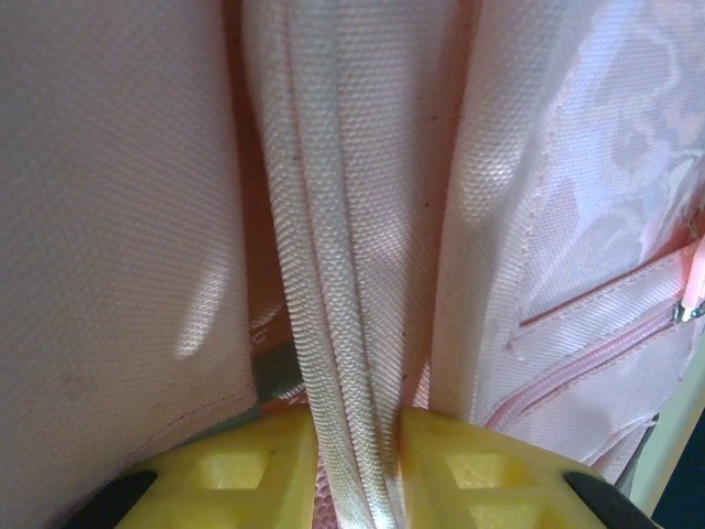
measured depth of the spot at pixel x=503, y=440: 74 mm
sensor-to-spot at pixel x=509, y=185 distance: 76 mm
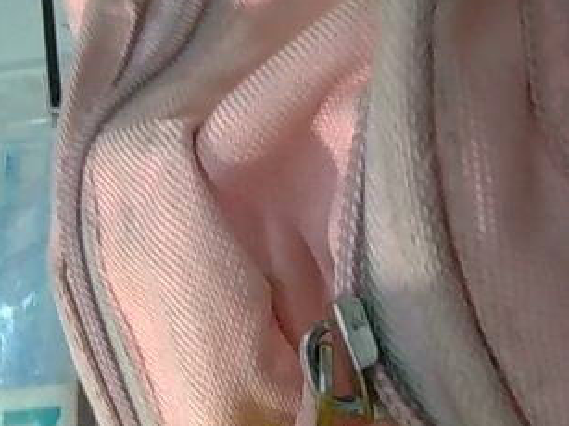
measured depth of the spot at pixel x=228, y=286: 93 mm
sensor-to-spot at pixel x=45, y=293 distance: 207 mm
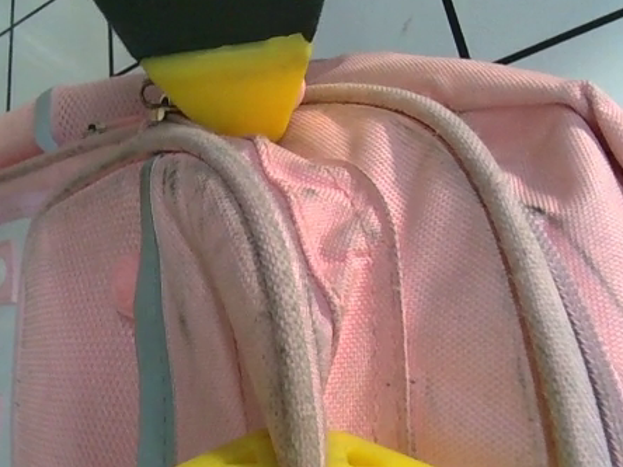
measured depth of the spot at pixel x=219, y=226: 96 mm
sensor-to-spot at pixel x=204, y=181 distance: 102 mm
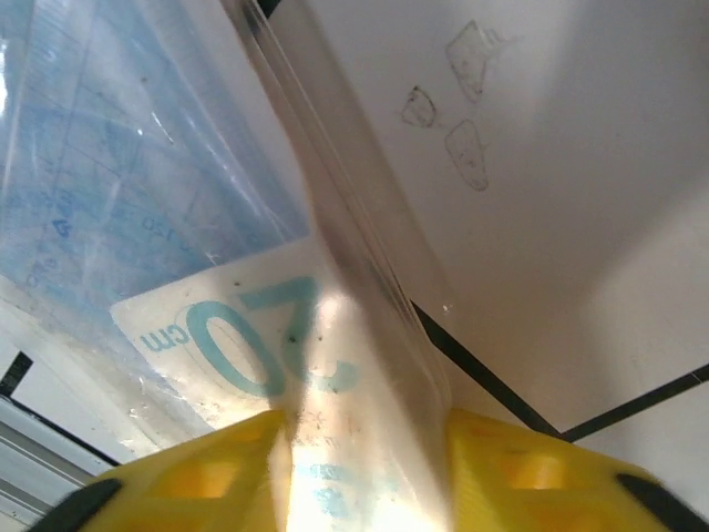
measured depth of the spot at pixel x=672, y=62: 56 mm
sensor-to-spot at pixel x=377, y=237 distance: 75 mm
